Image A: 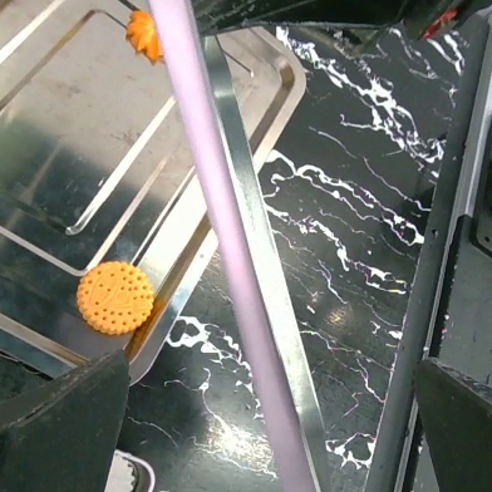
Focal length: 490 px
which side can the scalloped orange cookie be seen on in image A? left
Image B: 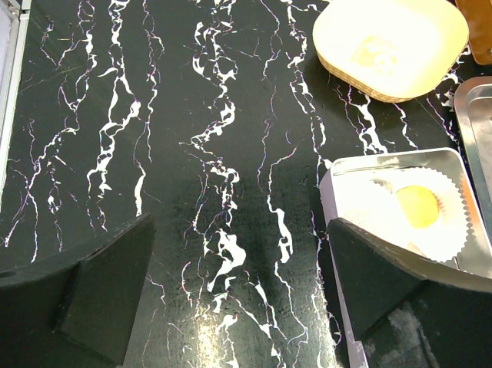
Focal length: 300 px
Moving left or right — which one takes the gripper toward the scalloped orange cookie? right
